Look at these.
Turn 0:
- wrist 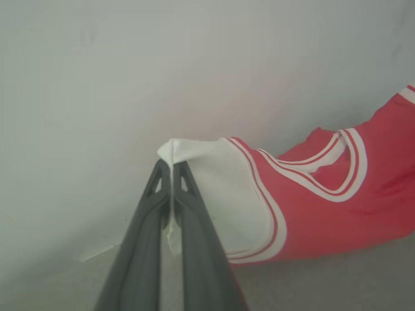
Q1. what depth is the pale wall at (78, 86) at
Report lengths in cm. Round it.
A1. 29 cm.

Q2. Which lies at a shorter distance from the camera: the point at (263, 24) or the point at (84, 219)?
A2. The point at (263, 24).

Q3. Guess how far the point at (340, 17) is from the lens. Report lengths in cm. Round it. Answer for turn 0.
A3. 41 cm.

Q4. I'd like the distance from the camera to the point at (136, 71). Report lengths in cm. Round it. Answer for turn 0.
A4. 32 cm.

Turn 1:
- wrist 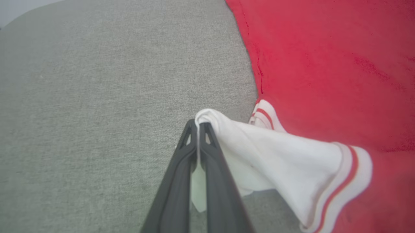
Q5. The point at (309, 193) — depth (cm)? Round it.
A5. 10 cm.

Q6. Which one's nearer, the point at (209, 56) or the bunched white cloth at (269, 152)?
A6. The bunched white cloth at (269, 152).

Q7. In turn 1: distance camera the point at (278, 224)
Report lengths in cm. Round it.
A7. 11 cm.

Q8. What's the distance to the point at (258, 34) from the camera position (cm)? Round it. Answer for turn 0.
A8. 36 cm.

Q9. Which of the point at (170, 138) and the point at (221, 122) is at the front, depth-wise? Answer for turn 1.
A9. The point at (221, 122).

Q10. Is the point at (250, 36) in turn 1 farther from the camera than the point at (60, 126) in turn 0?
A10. No.

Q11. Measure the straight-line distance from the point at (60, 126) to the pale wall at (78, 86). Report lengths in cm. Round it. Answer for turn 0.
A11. 8 cm.

